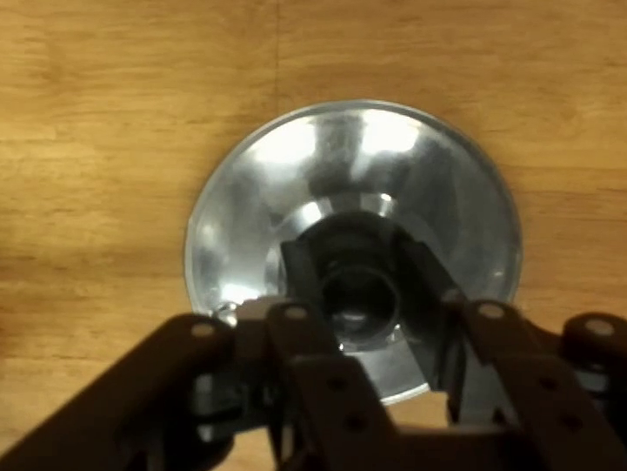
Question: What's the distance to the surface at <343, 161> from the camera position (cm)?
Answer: 17.5 centimeters or so.

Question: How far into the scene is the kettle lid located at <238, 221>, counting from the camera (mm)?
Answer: That's 181 millimeters.

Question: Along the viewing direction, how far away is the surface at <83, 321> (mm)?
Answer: The camera is 199 millimeters from the surface at <83, 321>.

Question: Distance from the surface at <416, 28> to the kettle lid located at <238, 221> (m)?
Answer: About 0.072 meters, straight-line.

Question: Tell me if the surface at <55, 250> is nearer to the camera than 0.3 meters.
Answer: Yes.

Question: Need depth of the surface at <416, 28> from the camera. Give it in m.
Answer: 0.173 meters.

